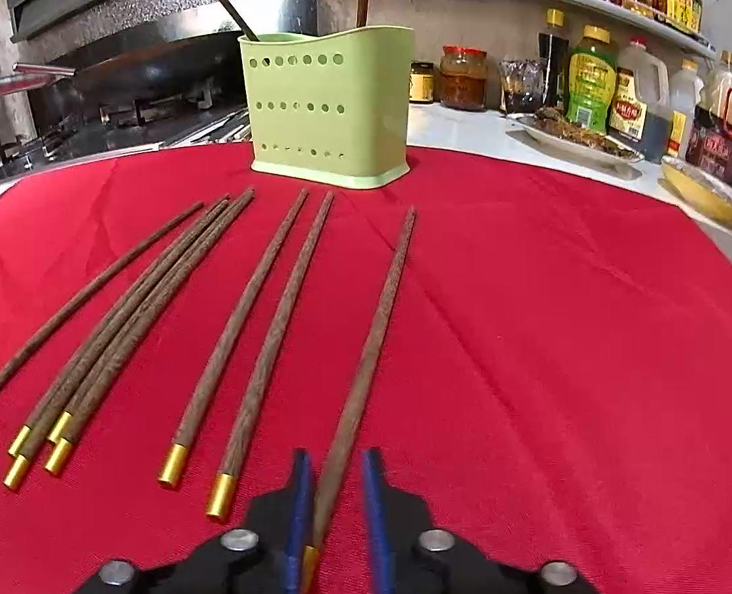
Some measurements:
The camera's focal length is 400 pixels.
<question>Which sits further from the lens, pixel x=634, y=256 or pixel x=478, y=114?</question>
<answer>pixel x=478, y=114</answer>
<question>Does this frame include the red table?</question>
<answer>yes</answer>
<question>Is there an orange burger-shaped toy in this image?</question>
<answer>no</answer>
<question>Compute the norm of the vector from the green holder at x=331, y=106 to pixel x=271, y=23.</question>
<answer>64.2 centimeters</answer>
